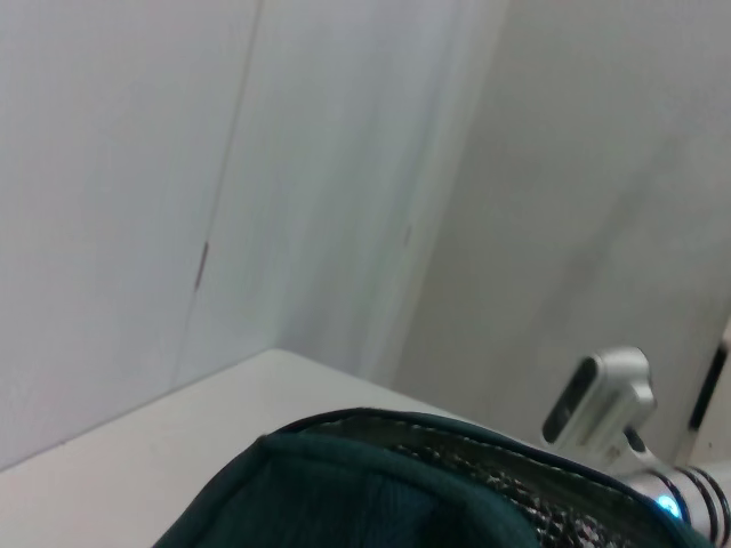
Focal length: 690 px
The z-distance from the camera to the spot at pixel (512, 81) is 5.0 feet.
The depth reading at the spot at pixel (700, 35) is 4.7 feet.
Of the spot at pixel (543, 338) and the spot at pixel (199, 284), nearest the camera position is the spot at pixel (199, 284).
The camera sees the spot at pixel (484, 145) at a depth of 5.1 feet.
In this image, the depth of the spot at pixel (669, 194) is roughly 4.9 feet.
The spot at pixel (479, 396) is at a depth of 5.4 feet.
